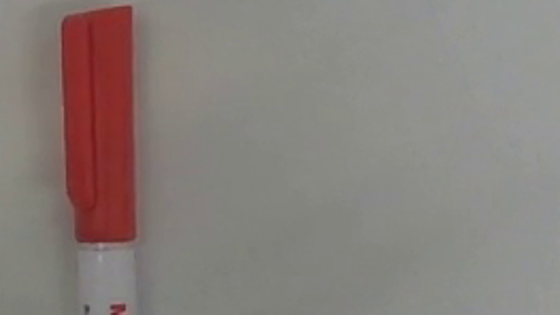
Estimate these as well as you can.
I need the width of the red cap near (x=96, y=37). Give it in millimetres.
Something like 12 millimetres.
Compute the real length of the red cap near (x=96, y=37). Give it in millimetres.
Around 38 millimetres long.
